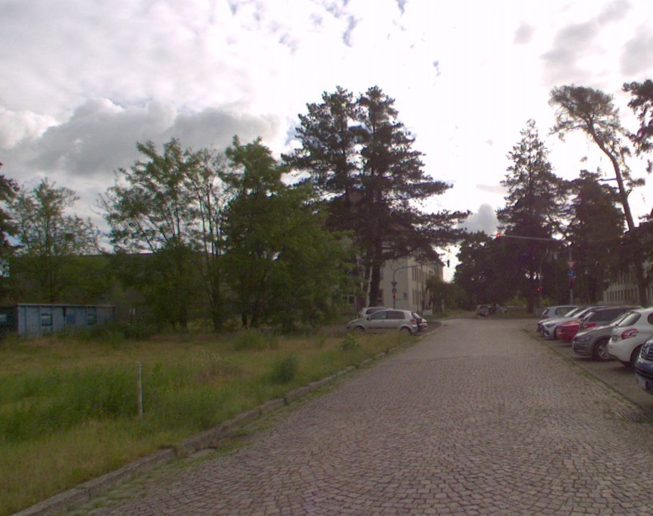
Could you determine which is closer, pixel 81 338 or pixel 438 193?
pixel 81 338

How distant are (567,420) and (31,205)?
67.4 meters

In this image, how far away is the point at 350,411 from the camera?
9093 millimetres

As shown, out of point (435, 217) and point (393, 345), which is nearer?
point (393, 345)

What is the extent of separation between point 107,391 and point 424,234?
44704 mm

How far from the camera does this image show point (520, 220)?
71864mm

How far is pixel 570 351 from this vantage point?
18.0m

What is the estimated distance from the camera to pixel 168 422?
8305 millimetres

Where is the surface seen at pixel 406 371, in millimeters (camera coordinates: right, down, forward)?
(1978, 2720, 14081)

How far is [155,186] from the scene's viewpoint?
3413 cm

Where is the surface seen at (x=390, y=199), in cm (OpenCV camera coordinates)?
(628, -528, 5483)

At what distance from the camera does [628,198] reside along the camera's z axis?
43.7 m

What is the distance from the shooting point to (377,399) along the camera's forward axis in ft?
32.3

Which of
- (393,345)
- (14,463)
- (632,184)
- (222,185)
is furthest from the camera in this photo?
(632,184)

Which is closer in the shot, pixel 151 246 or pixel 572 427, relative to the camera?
pixel 572 427

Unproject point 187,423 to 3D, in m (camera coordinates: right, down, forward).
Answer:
(-1.73, 2.19, 8.36)

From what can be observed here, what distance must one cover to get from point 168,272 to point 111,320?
3923 mm

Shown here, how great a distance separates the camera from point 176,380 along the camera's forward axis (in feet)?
37.9

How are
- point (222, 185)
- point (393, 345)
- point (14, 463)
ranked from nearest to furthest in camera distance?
point (14, 463)
point (393, 345)
point (222, 185)

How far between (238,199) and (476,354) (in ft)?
51.9

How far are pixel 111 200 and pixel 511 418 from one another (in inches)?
1180

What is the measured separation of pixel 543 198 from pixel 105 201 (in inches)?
2000

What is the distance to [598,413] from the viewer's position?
25.3 ft
